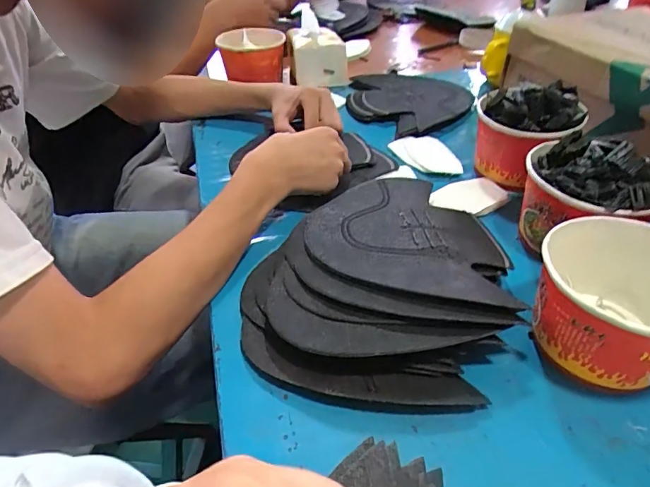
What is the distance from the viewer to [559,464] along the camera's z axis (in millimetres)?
298

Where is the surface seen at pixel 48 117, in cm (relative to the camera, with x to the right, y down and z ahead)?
(-39.2, -17.9, 63.5)

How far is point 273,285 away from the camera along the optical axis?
1.241 ft

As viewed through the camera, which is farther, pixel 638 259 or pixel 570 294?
pixel 638 259

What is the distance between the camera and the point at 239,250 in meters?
0.424

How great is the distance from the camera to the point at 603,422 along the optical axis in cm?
31.9

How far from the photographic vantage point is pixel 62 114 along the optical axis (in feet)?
2.060

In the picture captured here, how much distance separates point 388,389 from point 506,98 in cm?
37.4

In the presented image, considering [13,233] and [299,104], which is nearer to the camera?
[13,233]

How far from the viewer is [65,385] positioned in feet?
1.092

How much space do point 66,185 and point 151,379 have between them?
3.110ft

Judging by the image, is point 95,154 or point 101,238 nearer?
point 101,238

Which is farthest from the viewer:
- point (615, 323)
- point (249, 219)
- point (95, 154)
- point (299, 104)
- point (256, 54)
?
point (95, 154)

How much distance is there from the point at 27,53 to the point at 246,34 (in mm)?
360

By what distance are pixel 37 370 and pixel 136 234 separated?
338 mm

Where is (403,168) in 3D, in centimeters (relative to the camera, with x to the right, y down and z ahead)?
(10.0, -9.6, 57.1)

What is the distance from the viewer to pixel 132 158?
1093 mm

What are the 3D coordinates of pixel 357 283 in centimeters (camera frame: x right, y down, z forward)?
(2.6, 3.1, 35.0)

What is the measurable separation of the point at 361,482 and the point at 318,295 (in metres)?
0.163

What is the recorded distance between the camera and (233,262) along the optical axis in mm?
418

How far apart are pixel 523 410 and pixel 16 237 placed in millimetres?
383

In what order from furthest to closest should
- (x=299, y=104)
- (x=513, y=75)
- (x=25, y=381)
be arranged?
(x=513, y=75) > (x=299, y=104) > (x=25, y=381)

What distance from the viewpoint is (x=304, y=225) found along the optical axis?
1.391ft
